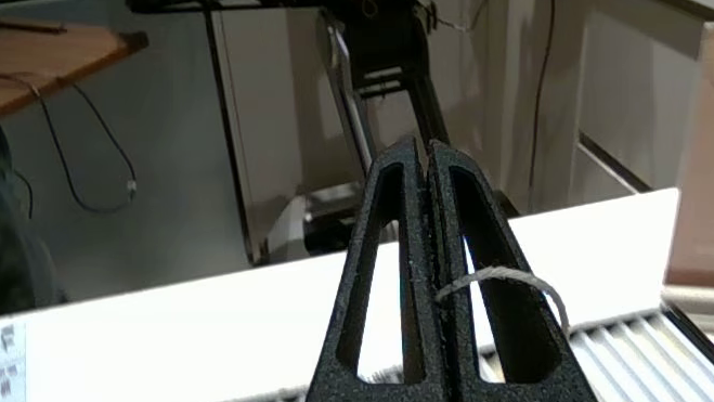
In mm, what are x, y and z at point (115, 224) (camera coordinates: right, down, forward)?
(-591, 59, 1740)

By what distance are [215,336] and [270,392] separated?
2.27 inches

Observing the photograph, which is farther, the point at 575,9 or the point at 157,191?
the point at 157,191

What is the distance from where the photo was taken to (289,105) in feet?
5.543

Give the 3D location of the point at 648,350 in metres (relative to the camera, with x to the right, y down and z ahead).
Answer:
(0.148, 0.076, 0.357)

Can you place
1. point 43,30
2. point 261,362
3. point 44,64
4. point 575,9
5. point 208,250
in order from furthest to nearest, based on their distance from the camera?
point 208,250
point 575,9
point 43,30
point 44,64
point 261,362

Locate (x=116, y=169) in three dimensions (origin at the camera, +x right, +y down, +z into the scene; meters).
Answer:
(-0.565, -0.074, 1.669)

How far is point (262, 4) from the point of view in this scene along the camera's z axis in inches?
50.52

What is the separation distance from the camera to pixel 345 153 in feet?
5.839

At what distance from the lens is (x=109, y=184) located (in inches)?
66.33

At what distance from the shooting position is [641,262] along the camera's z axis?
0.422 m

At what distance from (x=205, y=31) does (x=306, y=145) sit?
368mm

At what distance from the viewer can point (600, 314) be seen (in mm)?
386

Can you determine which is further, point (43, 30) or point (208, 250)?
point (208, 250)

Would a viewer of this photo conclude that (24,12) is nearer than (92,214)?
Yes

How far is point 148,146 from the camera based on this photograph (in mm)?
1659

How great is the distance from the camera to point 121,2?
4.684 feet

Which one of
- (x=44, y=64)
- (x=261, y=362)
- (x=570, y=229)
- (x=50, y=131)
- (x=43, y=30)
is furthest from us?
(x=50, y=131)

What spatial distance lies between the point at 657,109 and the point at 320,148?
84.7 cm

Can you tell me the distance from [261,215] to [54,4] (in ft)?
2.264

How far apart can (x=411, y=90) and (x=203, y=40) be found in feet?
1.786

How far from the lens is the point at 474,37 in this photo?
168.5 centimetres

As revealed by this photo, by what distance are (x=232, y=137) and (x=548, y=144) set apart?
729 mm
